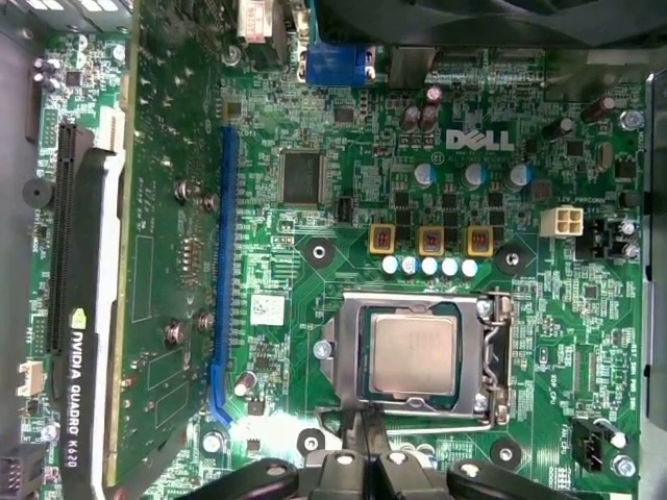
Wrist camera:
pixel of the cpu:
column 413, row 354
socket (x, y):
column 499, row 359
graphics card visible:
Yes.
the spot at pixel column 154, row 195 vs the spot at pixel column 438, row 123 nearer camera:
spot at pixel column 154, row 195
